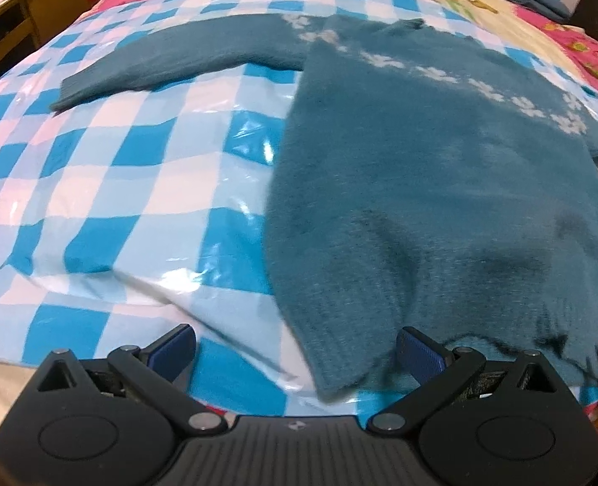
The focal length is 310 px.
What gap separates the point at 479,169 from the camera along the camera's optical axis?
0.801 ft

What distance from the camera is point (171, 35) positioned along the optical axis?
31.5 centimetres

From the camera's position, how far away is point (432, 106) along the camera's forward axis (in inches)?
11.10

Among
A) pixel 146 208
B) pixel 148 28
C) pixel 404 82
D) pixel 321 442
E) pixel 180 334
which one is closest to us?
pixel 321 442

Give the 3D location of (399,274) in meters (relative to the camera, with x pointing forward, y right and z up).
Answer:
(0.169, 0.056, -0.018)

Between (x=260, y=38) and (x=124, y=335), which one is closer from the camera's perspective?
(x=124, y=335)

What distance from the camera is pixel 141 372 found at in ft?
0.248

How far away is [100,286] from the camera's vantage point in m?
0.174

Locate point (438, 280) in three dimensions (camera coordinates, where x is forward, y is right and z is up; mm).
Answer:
(147, 70, -19)

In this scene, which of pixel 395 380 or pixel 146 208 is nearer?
pixel 395 380

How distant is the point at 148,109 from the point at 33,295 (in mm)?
210

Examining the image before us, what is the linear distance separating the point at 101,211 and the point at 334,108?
0.696 feet

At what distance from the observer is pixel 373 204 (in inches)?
8.55

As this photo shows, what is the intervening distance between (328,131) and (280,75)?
100 mm

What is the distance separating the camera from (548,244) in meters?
0.155

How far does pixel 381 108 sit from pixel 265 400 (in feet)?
0.846

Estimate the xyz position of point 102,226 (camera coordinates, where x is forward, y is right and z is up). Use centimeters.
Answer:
(19.8, -14.4, 1.4)

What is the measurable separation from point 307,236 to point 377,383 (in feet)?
0.330

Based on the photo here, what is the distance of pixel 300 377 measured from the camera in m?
0.166

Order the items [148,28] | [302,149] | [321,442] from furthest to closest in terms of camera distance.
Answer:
[148,28]
[302,149]
[321,442]

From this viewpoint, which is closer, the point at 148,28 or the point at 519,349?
the point at 519,349

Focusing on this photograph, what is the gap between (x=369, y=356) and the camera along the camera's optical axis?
165 millimetres

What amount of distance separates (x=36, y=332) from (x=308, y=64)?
31.7 centimetres
